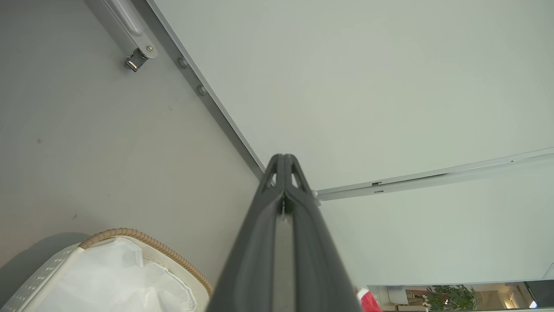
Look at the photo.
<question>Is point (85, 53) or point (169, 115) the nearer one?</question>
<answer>point (85, 53)</answer>
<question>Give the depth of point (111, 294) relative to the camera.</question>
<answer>35.1 centimetres</answer>
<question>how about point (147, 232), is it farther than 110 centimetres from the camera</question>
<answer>no</answer>
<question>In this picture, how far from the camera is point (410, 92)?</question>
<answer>57.8 centimetres</answer>
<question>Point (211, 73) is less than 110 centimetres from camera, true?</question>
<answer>yes</answer>
